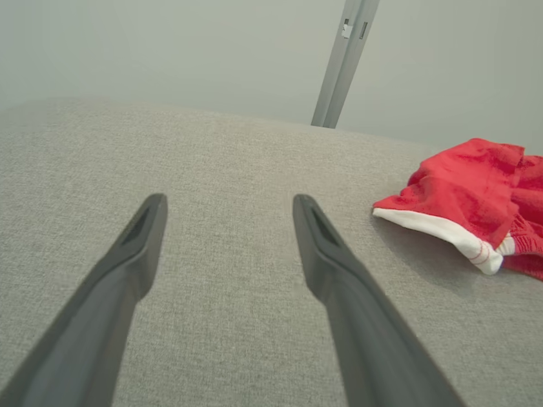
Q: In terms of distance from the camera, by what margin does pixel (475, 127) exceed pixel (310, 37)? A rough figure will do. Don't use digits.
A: Seventeen centimetres.
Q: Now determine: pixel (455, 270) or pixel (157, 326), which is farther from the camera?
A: Pixel (455, 270).
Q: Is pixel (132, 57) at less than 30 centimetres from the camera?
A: No.
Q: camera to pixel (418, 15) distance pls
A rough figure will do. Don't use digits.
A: Seventy-one centimetres.
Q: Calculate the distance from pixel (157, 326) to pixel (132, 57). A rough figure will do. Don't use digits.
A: Seventy-one centimetres.
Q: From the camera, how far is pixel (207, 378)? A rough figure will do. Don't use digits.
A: Eighteen centimetres.
